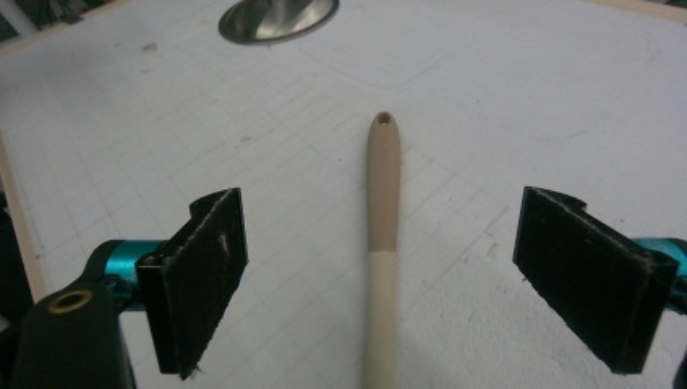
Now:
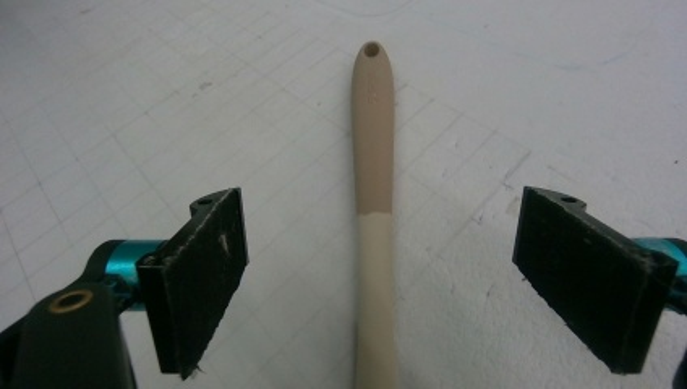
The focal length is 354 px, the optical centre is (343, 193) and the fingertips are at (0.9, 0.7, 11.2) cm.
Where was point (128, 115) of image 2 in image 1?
[182, 161]
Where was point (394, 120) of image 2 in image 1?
[400, 176]
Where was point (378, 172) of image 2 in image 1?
[386, 218]
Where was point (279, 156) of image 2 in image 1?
[306, 201]
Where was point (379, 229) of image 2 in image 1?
[387, 261]
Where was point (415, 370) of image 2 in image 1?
[410, 376]
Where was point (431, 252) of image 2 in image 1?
[426, 283]
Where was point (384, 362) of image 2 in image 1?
[386, 368]
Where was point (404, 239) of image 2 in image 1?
[405, 272]
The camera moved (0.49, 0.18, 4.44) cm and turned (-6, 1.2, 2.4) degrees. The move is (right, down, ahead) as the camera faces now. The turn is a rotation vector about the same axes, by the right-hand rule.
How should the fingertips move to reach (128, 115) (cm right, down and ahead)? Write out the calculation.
In image 1: (182, 161)
Lens distortion: small
Corrected for the turn = (182, 161) rotated by (6, -1.2, -2.4) degrees = (169, 130)
Disparity in x = 169 - 128 = 41 px
Pixels from centre = 169 - 343 = -174 px
Depth = (focal length × move right - pixels from centre × move ahead) / disparity = (354 × 0.49 - (-174) × 4.44) / 41 = (173.46 - (-772.56)) / 41 = 946.02 / 41 = 23.1 cm
Right of the camera ≈ -14.2 cm
Down from the camera ≈ -5.2 cm
From the fingertips = (right, down, depth) - fingertips = (-14.2, -5.2, 23.1) - (0.9, 0.7, 11.2) = (-15.1, -5.9, 11.9) cm
If I closed now, would that point be between the fingertips? no
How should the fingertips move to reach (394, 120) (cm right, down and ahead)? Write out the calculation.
In image 1: (400, 176)
Lens distortion: small
Corrected for the turn = (400, 176) rotated by (6, -1.2, -2.4) degrees = (391, 136)
Disparity in y = 136 - 120 = 16 px
Pixels from centre = 136 - 193 = -57 px
Depth = (focal length × move down - pixels from centre × move ahead) / disparity = (354 × 0.18 - (-57) × 4.44) / 16 = (63.72 - (-253.08)) / 16 = 316.8 / 16 = 19.8 cm
Right of the camera = (x - centre x) × depth / focal length = (394 - 343) × 19.8 / 354 = 2.9 cm
Down from the camera = (y - centre y) × depth / focal length = (120 - 193) × 19.8 / 354 = -4.1 cm
From the fingertips = (right, down, depth) - fingertips = (2.9, -4.1, 19.8) - (0.9, 0.7, 11.2) = (2.0, -4.8, 8.6) cm
If I closed now, would that point be between the fingertips? no
